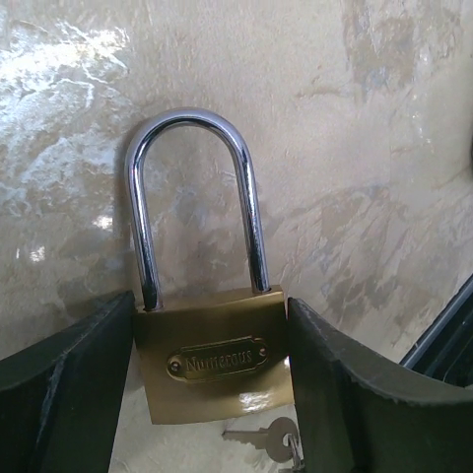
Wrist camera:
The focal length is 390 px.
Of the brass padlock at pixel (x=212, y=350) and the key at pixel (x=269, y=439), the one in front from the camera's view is the brass padlock.
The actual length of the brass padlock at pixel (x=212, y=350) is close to 11cm.
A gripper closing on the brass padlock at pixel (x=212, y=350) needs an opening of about 5cm.
